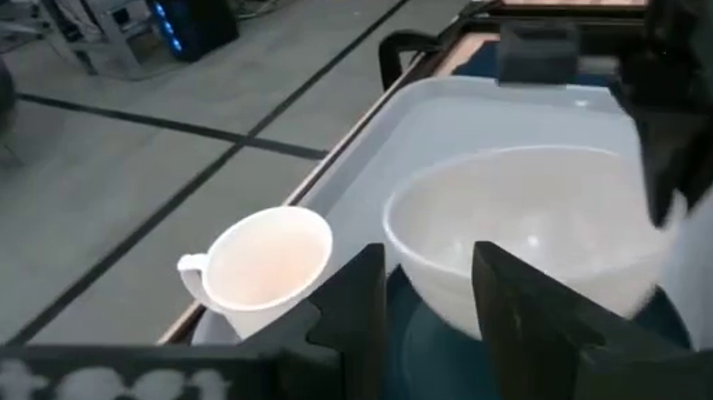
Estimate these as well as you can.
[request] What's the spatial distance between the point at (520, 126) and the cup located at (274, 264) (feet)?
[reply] 1.0
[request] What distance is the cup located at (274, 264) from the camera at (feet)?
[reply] 1.1
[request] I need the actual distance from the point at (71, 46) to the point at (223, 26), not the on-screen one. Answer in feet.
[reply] 3.4
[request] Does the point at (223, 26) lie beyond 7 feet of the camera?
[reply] yes
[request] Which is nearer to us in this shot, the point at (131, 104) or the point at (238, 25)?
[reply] point at (131, 104)
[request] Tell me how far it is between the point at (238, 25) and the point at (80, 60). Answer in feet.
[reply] 3.8
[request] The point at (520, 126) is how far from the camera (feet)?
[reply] 1.6
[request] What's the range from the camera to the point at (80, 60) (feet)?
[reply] 11.1
